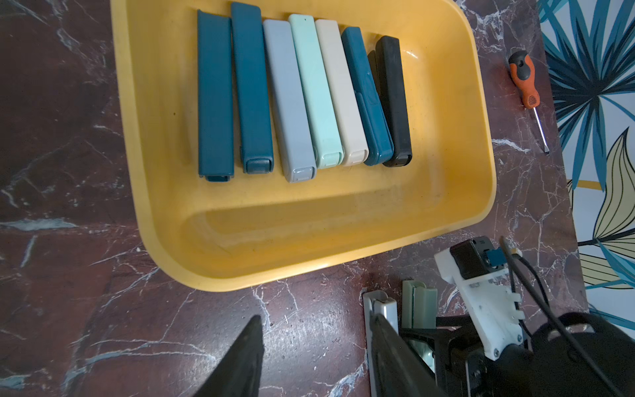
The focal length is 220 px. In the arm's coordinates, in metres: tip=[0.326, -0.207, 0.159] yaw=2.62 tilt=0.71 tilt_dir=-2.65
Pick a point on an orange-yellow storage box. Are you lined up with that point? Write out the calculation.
Orange-yellow storage box: pixel (241, 278)
Going straight down, the gripper lands at: (276, 284)
Offset right in the image ≈ -0.023 m
Offset up in the image ≈ 0.006 m
Image right, in the arm's axes = (cos(yaw), sin(yaw)) = (cos(2.62), sin(2.62)) = (-0.867, 0.498)
Image up, in the arm's axes = (-sin(yaw), cos(yaw)) = (-0.498, -0.867)
Move = offset right × image right + offset up × image up = -0.023 × (-0.867, 0.498) + 0.006 × (-0.498, -0.867) = (0.017, -0.017) m
Target = tip + move = (0.326, -0.207) + (0.017, -0.017) = (0.343, -0.224) m
Length of the move = √(0.017² + (-0.017)²) = 0.024 m
Lined up (within 0.02 m)? 0.024 ≥ 0.02, so no
